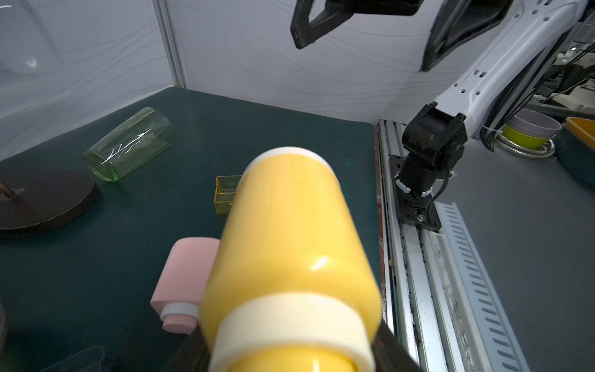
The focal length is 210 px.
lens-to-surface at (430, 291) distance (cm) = 29.0
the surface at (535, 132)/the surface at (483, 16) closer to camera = surface at (483, 16)
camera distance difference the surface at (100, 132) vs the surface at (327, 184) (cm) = 40.3
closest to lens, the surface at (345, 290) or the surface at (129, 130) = surface at (345, 290)
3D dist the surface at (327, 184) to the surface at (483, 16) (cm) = 16.7
